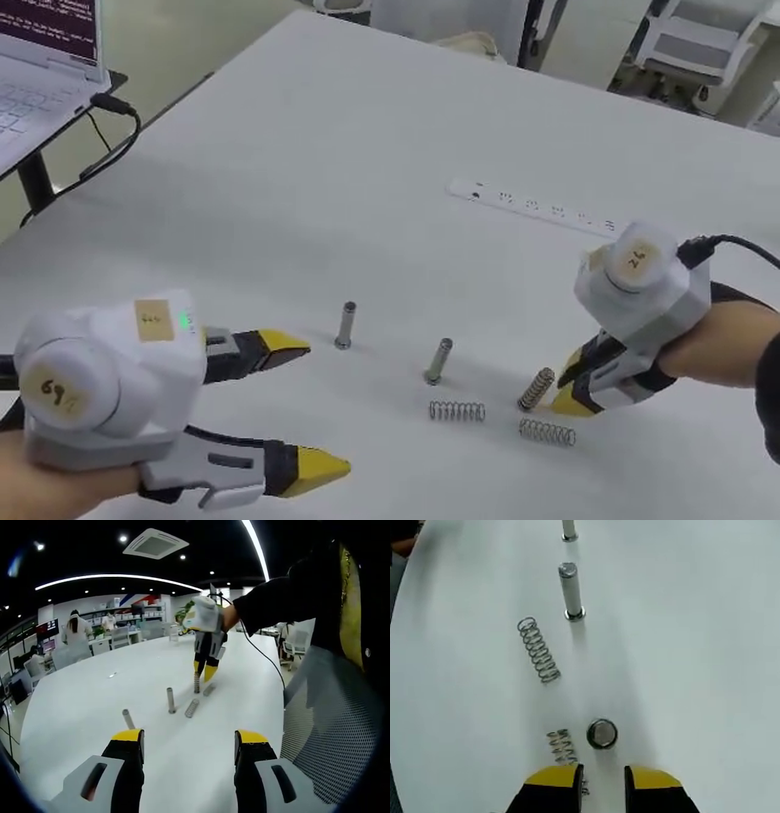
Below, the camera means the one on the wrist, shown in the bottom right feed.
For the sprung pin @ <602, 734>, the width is 2.2 cm.
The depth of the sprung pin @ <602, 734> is 15.6 cm.
